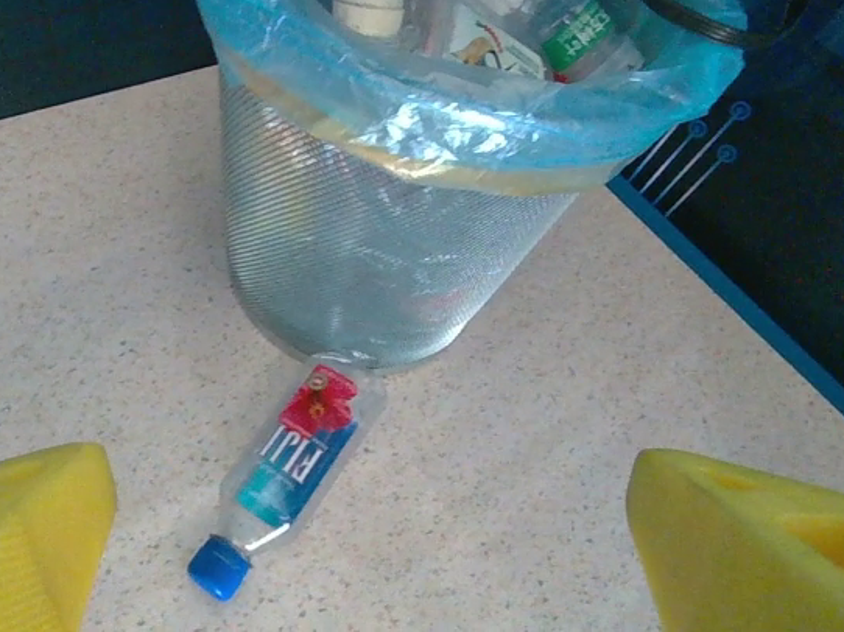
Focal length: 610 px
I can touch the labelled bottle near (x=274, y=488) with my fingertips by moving 2.1 inches left, 8.1 inches down and 7.2 inches forward.
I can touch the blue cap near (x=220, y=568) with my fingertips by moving 3.2 inches left, 9.2 inches down and 5.9 inches forward.
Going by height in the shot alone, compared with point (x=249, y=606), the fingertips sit higher.
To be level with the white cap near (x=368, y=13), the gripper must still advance 8.6 inches.
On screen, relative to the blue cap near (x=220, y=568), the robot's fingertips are higher.
